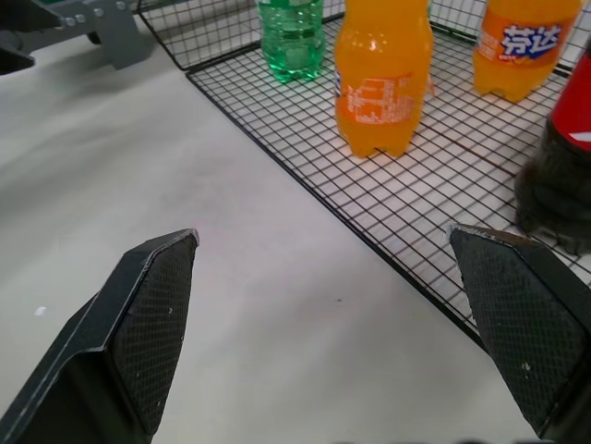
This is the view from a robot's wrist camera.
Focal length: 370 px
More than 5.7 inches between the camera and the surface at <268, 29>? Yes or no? yes
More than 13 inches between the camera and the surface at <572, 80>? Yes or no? no
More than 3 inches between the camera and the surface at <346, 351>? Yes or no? yes
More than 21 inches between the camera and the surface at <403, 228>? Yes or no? no
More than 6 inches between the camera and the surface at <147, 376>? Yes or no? no
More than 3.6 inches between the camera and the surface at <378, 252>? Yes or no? yes
